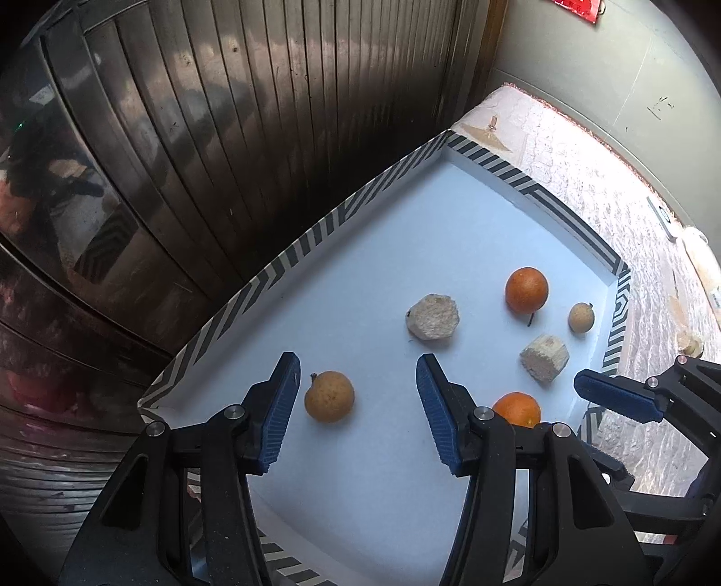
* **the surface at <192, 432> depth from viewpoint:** 7 cm
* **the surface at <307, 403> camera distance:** 14 cm
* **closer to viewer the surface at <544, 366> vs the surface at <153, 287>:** the surface at <544, 366>
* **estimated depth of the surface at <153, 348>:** 21 cm
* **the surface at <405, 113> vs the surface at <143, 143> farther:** the surface at <405, 113>
